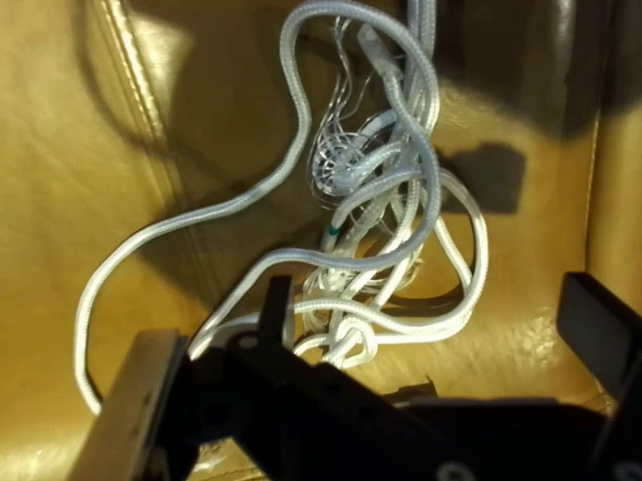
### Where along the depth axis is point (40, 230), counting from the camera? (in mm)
237 mm

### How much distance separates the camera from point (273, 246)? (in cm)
25.4 cm

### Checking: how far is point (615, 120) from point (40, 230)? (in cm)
28.4 cm

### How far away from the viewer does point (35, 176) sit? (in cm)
22.7 cm

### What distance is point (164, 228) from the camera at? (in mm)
241 mm

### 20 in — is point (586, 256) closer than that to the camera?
Yes

